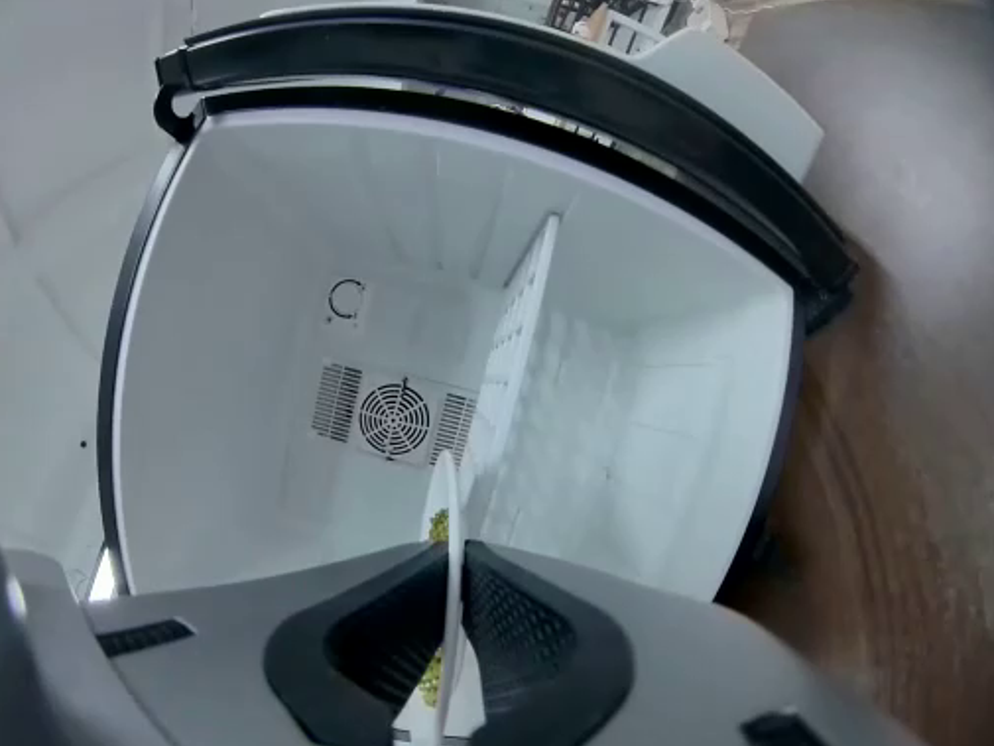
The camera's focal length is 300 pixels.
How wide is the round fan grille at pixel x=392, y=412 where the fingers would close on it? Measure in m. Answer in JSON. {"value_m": 0.081}
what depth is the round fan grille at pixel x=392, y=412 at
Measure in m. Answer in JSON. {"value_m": 0.330}
